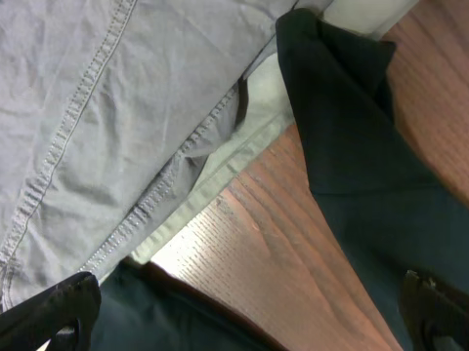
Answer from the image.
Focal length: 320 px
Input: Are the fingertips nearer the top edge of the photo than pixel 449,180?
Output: no
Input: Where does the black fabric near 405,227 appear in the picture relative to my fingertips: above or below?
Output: above
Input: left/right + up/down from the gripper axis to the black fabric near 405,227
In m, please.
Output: 0.12 to the right, 0.07 down
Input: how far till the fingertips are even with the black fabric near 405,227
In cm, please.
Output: 13
